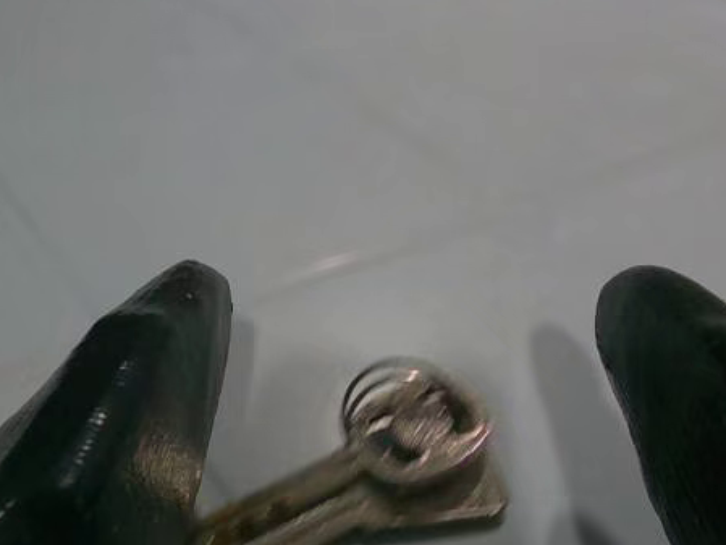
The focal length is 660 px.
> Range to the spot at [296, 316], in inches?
5.2 inches
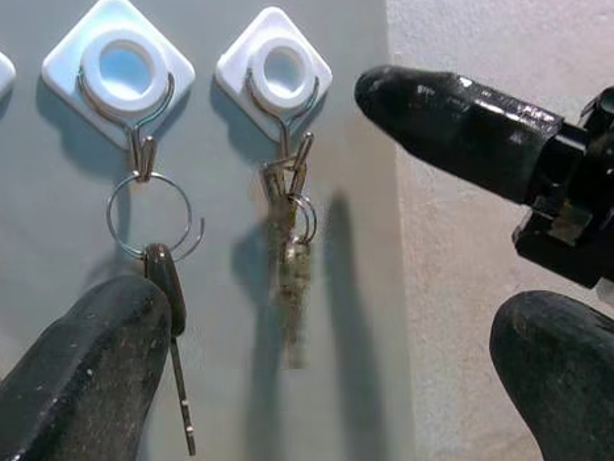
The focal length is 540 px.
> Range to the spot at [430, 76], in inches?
6.8 inches
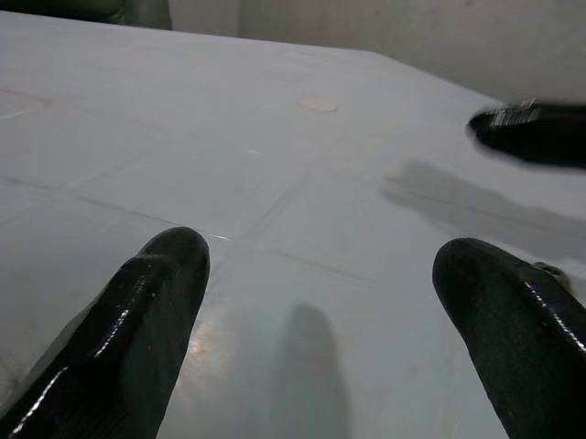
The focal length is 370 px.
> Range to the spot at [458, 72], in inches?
33.8 inches
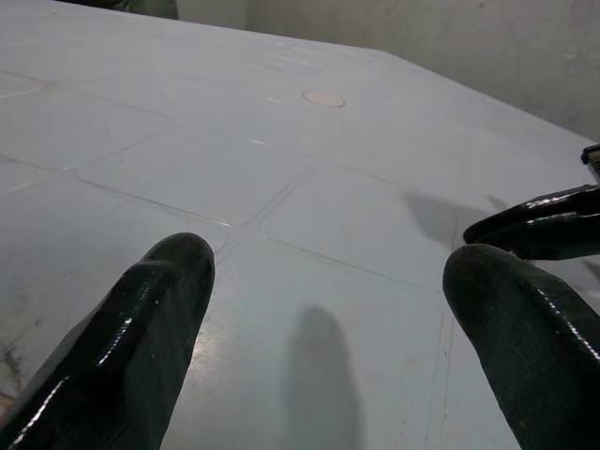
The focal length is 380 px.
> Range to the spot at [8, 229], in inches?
6.0 inches
